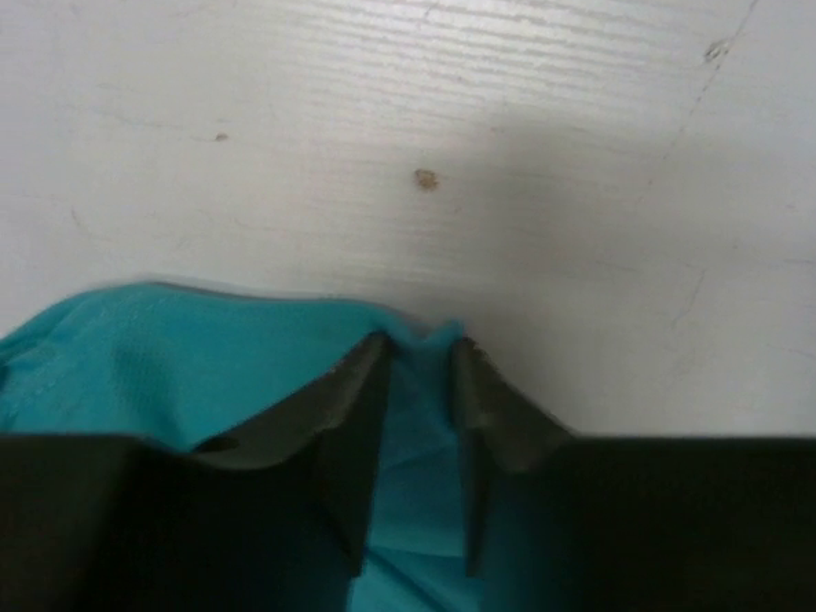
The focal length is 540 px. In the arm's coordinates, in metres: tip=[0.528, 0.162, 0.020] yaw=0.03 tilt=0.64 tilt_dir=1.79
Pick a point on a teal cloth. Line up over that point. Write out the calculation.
Teal cloth: pixel (163, 363)
Spot straight below the gripper: (417, 350)
Offset right in the image ≈ -0.070 m
Offset up in the image ≈ -0.004 m
Image right, in the arm's axes = (cos(yaw), sin(yaw)) = (cos(0.03), sin(0.03)) = (1.000, 0.030)
Image up, in the arm's axes = (-sin(yaw), cos(yaw)) = (-0.030, 1.000)
Move = offset right * image right + offset up * image up = -0.070 * (1.000, 0.030) + (-0.004) * (-0.030, 1.000) = (-0.070, -0.006) m
Target = tip + move = (0.528, 0.162) + (-0.070, -0.006) = (0.458, 0.156) m
Length of the move = sqrt((-0.070)^2 + (-0.006)^2) = 0.070 m
Lined up already (within 0.02 m)? 0.070 >= 0.02, so no
